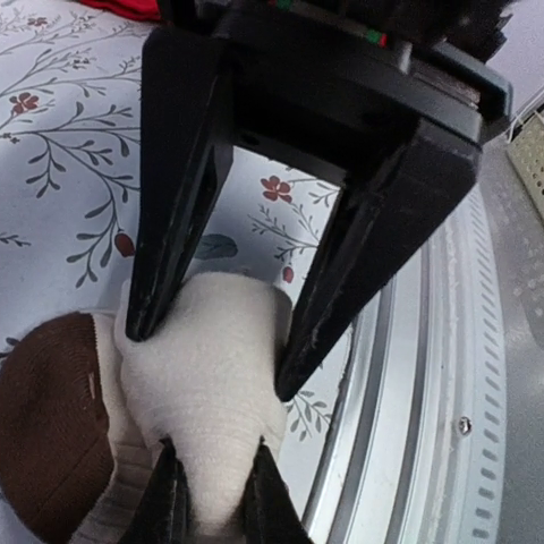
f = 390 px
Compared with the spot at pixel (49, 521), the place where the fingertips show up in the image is higher.
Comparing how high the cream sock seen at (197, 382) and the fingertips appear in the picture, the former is higher.
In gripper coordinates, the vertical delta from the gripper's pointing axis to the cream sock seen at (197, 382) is 2.5 cm up.
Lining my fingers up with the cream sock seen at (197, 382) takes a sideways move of 0.4 cm left.
